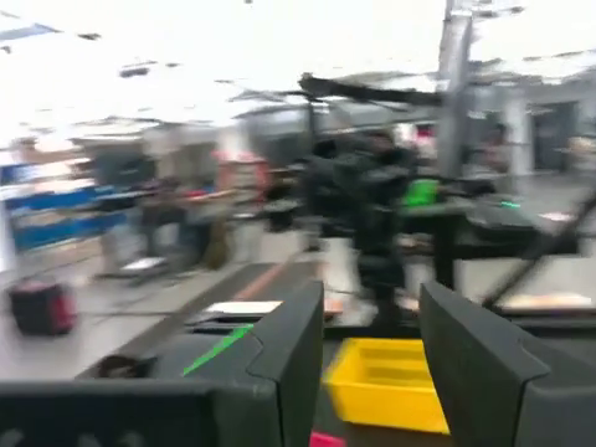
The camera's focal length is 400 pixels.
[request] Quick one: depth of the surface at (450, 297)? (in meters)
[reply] The camera is 0.089 meters from the surface at (450, 297).
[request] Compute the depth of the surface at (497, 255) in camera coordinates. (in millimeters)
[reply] About 948 millimeters from the camera.
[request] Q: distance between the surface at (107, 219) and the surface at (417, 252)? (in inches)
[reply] Close to 179.9 inches.
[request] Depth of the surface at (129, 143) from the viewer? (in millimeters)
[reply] Estimated at 4727 millimeters.
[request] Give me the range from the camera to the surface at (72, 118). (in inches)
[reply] Approximately 185.8 inches.
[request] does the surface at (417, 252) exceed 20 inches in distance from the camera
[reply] Yes.
